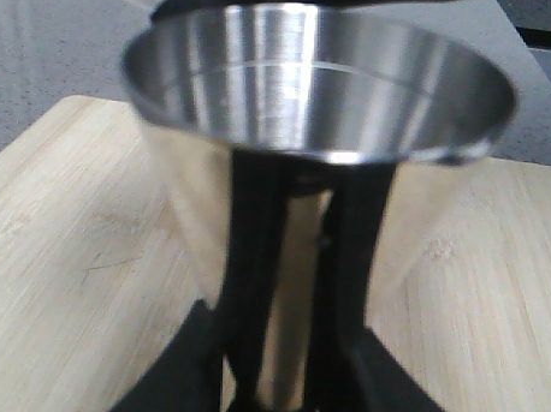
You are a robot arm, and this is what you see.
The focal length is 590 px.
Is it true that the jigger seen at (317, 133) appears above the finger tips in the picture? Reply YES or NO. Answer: YES
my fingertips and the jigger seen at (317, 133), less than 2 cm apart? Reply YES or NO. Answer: NO
